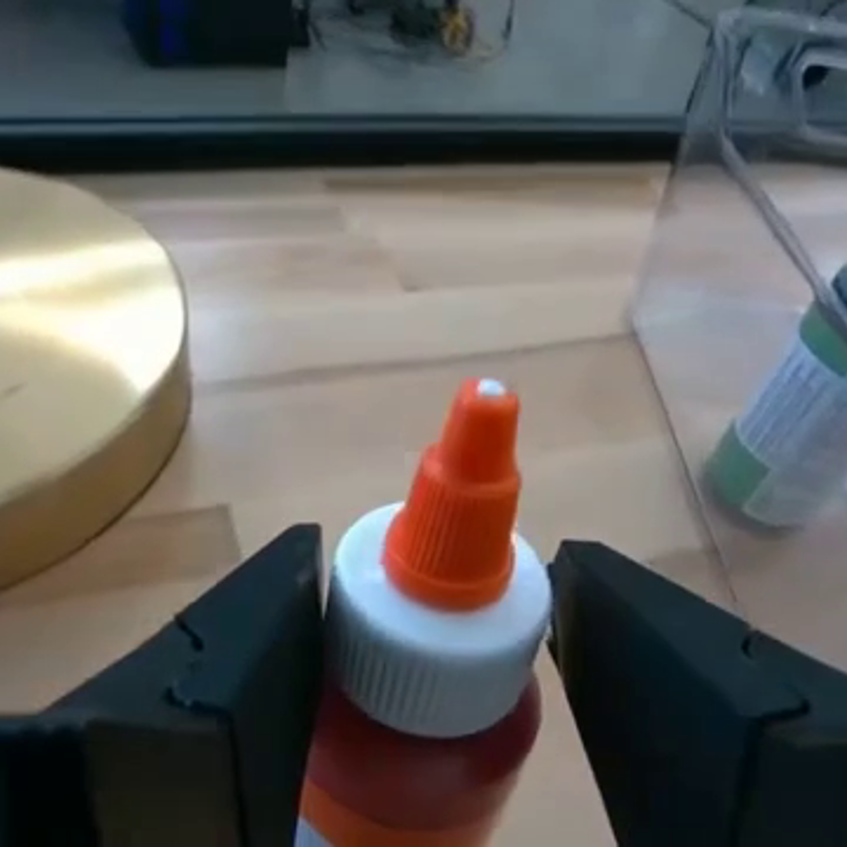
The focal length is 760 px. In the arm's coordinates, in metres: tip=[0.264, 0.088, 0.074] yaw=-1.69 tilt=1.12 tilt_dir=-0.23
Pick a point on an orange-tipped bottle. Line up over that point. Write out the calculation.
Orange-tipped bottle: pixel (438, 608)
Where the gripper would land: (335, 769)
Error right in the picture ≈ -0.005 m, after correcting for the viewing angle (in raw pixels, the point is right of the landing spot)
Error up in the picture ≈ -0.015 m, after correcting for the viewing angle (in raw pixels, the point is above the landing spot)
Picture right, in the arm's axes = (cos(yaw), sin(yaw)) = (cos(-1.69), sin(-1.69)) = (-0.119, -0.993)
Picture up, in the arm's axes = (-sin(yaw), cos(yaw)) = (0.993, -0.119)
Move = error right * picture right + error up * picture up = -0.005 * (-0.119, -0.993) + (-0.015) * (0.993, -0.119) = (-0.014, 0.007) m
Goal = tip + move = (0.264, 0.088) + (-0.014, 0.007) = (0.250, 0.095) m
Length of the move = sqrt((-0.014)^2 + 0.007^2) = 0.016 m
Lined up to begin with (within 0.02 m)? 0.016 < 0.02, so yes
